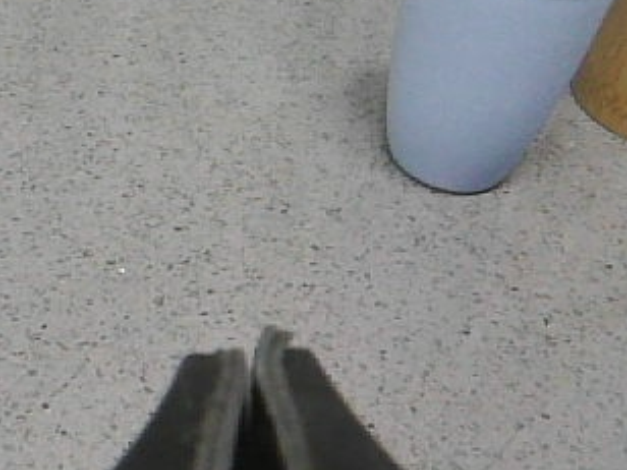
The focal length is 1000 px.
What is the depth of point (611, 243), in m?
0.409
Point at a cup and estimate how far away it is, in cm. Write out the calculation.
Pixel: (495, 25)
Edges: (398, 26), (578, 62)
Size in pixels = sqrt((578 - 398)^2 + (62 - 26)^2) = 184 px
True size ≈ 6.8 cm
Distance = focal length * true size / size in pixels = 1000 * 6.8 / 184 = 37.0 cm
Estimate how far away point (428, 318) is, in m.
0.364
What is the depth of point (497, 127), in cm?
38.8
